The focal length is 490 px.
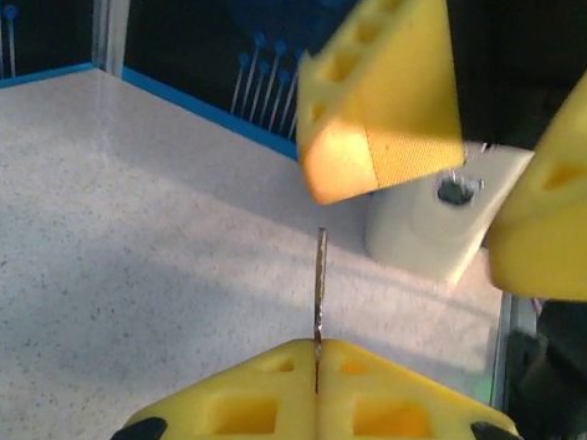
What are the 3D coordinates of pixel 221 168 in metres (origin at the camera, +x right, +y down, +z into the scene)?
(-0.095, -0.069, 0.644)

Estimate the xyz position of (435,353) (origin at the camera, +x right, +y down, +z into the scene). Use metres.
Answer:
(0.136, 0.127, 0.465)

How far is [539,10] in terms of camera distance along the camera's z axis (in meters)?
0.12

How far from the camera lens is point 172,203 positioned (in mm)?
552

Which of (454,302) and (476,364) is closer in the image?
(476,364)

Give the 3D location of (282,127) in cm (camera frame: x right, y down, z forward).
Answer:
(-1.7, -15.1, 78.2)

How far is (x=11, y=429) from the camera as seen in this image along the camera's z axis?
31.4 cm

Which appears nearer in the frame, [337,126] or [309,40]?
[337,126]

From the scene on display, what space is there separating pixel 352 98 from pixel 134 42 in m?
0.83

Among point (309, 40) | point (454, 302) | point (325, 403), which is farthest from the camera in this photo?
point (309, 40)

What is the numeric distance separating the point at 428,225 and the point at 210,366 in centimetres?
26.7

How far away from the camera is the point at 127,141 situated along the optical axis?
637mm

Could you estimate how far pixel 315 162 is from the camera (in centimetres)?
10.7

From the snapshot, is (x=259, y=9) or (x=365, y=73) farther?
(x=259, y=9)

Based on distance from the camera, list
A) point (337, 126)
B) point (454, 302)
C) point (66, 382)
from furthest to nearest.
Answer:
point (454, 302), point (66, 382), point (337, 126)

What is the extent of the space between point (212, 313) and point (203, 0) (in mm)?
535

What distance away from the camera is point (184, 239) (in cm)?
50.7

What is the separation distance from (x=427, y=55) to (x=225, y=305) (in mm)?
362

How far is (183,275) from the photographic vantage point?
0.46 meters

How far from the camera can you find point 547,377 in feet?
1.28

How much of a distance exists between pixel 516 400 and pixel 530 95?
1.196ft

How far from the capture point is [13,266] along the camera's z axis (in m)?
0.42

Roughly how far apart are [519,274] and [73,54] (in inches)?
34.80
